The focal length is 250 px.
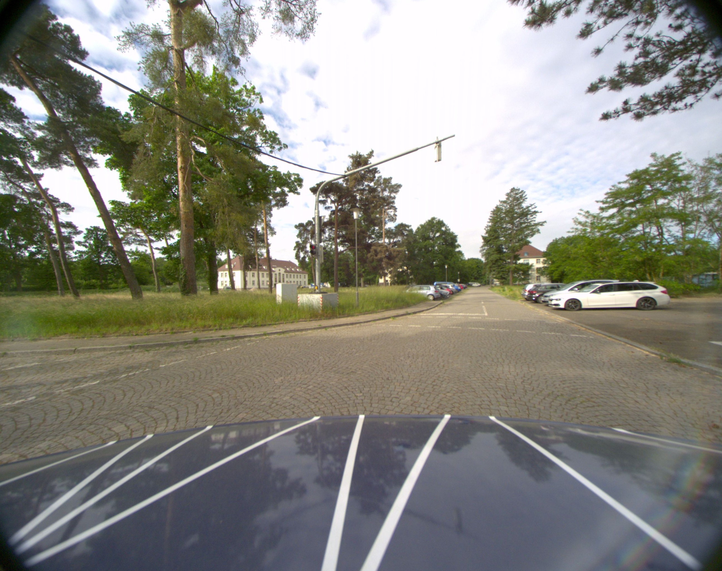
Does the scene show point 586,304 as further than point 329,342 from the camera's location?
Yes

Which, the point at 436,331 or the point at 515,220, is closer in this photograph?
the point at 436,331

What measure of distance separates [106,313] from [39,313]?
63.9 inches

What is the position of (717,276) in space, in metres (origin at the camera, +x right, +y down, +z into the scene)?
(25.40, -0.81, 18.11)

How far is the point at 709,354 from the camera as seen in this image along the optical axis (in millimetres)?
5813

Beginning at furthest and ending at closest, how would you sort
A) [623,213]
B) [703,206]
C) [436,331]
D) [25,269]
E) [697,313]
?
[25,269], [623,213], [703,206], [697,313], [436,331]

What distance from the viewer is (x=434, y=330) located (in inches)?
376

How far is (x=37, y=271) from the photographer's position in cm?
6518

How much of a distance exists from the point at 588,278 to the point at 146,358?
26.9 meters

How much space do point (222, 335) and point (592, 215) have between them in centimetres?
2830

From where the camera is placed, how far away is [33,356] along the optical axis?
21.2ft

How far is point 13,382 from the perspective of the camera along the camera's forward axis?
4.90 meters

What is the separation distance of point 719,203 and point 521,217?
207 feet

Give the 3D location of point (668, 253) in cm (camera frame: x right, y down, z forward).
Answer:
(2247, -255, 1859)

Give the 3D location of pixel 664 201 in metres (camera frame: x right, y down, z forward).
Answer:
(23.08, -6.65, 19.36)

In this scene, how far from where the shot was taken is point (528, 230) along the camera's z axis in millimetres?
71296

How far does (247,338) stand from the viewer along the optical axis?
8.38 m

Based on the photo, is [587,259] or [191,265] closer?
[191,265]

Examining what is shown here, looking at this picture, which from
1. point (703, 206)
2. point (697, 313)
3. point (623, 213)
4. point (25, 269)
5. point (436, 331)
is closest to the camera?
point (436, 331)

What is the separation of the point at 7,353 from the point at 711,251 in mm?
34067

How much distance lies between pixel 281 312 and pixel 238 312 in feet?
6.02

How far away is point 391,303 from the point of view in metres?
15.9

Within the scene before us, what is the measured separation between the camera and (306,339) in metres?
8.28
